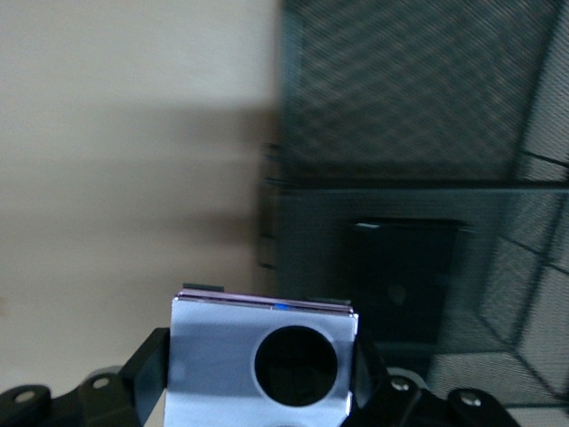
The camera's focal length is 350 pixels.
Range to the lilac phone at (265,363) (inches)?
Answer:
roughly 5 inches
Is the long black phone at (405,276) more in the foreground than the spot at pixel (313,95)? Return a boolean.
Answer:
true
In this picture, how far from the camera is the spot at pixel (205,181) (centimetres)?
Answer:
roughly 32 centimetres
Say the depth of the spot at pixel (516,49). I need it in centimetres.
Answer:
roughly 31 centimetres
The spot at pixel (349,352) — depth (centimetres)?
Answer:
roughly 14 centimetres
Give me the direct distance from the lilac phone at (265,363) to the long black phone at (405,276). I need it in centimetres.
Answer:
roughly 13 centimetres
